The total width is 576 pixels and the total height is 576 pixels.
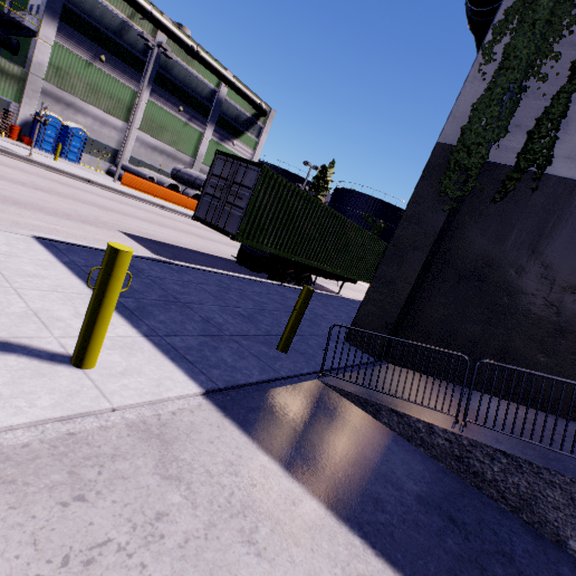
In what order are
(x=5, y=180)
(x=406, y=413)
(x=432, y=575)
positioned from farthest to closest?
(x=5, y=180) > (x=406, y=413) > (x=432, y=575)

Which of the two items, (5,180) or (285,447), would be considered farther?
(5,180)

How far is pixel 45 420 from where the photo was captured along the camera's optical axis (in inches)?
102

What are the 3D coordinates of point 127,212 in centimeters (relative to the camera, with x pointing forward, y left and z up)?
(1680, 729, 339)

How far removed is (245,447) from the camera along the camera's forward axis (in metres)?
3.22

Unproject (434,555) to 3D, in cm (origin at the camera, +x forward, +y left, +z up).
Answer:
(280, -122, -221)

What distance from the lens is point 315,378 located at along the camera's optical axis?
18.2ft

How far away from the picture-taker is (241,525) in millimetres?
2380

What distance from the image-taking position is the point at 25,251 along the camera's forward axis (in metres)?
5.73

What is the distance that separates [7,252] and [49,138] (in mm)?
30346

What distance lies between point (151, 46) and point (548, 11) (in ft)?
87.7

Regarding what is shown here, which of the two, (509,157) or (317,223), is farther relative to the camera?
(317,223)

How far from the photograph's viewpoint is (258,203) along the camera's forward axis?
1128 centimetres

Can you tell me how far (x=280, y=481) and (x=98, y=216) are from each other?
12638 mm

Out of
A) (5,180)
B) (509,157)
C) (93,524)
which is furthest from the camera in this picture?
(5,180)

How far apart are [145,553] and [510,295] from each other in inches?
299

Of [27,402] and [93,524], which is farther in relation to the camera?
[27,402]

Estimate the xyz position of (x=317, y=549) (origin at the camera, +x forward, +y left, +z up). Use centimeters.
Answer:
(242, -21, -185)

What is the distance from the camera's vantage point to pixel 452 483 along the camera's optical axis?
13.3 feet

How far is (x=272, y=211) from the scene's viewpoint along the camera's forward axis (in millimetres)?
11889

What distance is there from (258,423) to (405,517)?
164cm

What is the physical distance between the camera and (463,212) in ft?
25.8

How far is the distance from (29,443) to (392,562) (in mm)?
2708
